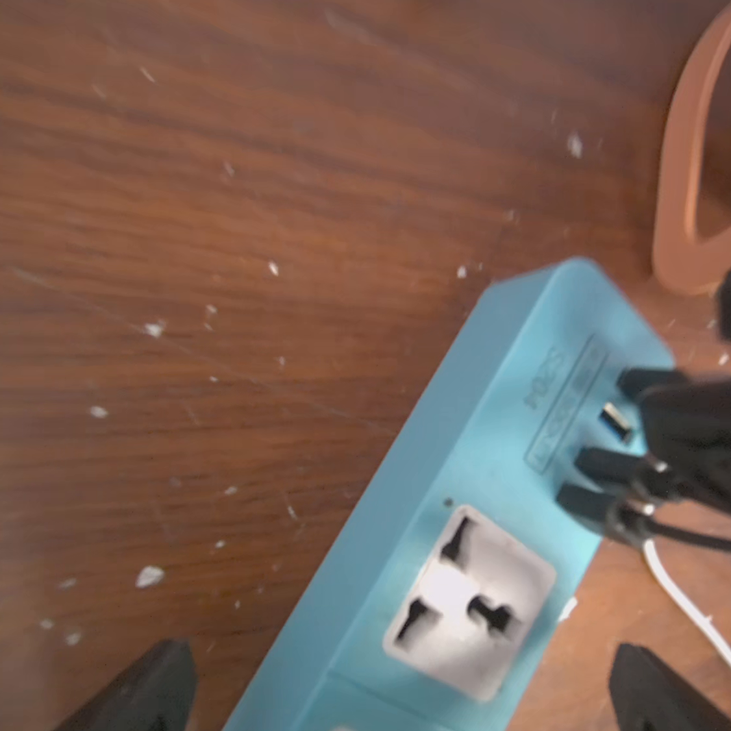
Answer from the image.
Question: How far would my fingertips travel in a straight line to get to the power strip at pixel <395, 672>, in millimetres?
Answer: Approx. 7 mm.

